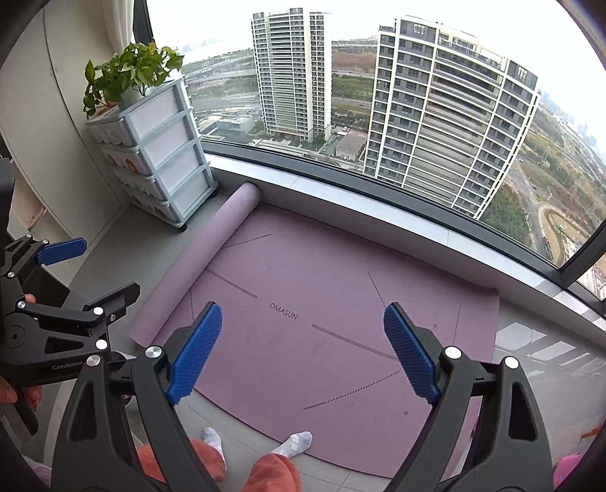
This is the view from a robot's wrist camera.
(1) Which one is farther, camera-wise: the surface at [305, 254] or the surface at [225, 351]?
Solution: The surface at [305, 254]
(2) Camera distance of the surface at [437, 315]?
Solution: Around 87.3 centimeters
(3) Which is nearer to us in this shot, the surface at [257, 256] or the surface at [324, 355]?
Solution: The surface at [324, 355]
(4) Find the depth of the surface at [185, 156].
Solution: Around 104.1 centimeters
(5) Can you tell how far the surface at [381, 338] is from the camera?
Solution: Around 84.6 centimeters
